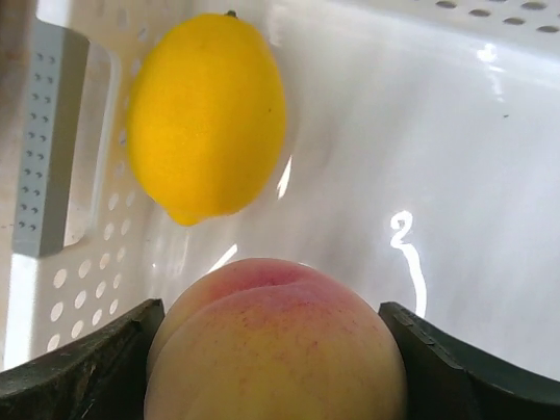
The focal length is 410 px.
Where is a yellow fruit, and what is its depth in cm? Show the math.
Location: (207, 116)
Opposite edges: (179, 24), (230, 213)
Span in the image = sqrt((230 - 179)^2 + (213 - 24)^2) = 196 px
Actual span ≈ 7.5 cm
Distance = focal length * actual span / span in the image = 410 * 7.5 / 196 = 15.7 cm
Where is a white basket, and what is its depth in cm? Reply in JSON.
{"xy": [446, 179], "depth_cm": 20.9}
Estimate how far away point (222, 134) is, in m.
0.153
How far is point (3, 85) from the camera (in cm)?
21.7
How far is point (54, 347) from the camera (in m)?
0.171
